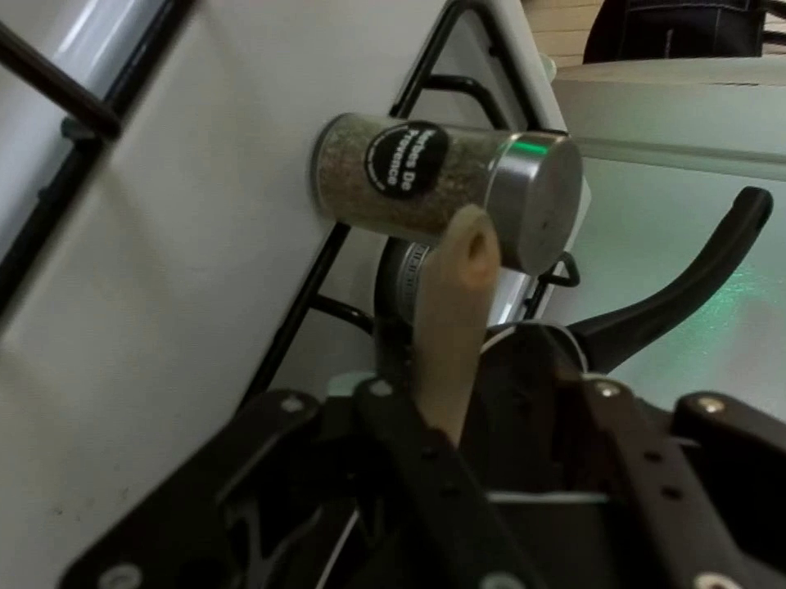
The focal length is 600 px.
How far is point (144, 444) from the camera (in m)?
0.205
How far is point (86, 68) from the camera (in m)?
0.171
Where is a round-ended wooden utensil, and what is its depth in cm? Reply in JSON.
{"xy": [456, 327], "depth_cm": 15.1}
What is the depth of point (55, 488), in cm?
18.4
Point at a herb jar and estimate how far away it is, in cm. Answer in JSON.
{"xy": [350, 175], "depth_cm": 21.5}
